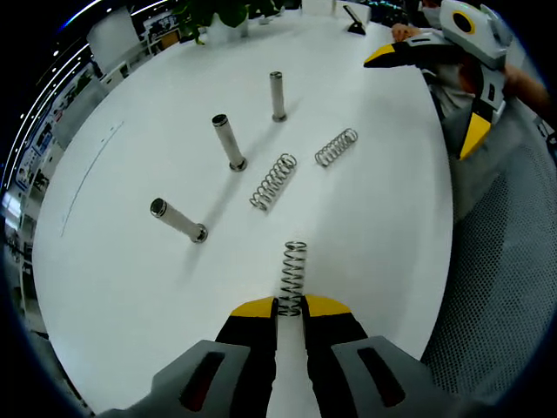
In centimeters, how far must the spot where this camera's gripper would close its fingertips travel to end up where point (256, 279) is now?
3.1

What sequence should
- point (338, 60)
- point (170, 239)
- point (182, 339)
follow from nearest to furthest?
point (182, 339) < point (170, 239) < point (338, 60)

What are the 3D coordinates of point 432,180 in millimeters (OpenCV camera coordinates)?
(165, -34, 157)

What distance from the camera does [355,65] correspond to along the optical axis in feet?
0.860

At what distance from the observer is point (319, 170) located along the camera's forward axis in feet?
0.539

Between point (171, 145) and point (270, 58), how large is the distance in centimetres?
26.6

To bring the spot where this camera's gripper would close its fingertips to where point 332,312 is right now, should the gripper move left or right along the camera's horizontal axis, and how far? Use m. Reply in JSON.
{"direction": "right", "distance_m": 0.020}

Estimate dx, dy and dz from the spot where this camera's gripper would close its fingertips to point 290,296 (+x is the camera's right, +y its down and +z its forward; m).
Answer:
(0.000, 0.003, 0.009)

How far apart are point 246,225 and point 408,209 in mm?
147

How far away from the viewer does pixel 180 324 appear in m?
0.116

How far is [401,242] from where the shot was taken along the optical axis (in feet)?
0.443

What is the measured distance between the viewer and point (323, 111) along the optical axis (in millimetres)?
198

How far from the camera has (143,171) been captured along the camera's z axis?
0.589 ft

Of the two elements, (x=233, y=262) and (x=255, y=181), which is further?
(x=255, y=181)

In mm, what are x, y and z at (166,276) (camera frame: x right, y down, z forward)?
(-106, 58, 132)

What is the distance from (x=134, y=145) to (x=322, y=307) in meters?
0.321

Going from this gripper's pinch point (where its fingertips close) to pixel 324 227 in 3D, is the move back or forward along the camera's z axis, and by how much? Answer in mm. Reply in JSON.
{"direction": "forward", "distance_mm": 28}

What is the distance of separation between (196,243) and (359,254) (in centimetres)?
13.5

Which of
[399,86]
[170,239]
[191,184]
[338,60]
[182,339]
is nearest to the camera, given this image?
[182,339]

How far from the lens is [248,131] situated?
0.618 feet

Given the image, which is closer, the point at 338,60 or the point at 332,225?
the point at 332,225

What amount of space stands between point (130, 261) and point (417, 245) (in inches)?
11.01

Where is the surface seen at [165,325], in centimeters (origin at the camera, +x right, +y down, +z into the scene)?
(-10.7, 10.1, 11.4)

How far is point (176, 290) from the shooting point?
0.127 metres

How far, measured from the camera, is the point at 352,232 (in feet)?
0.463

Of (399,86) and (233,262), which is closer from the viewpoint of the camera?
(233,262)

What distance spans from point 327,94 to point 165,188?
9.29 inches
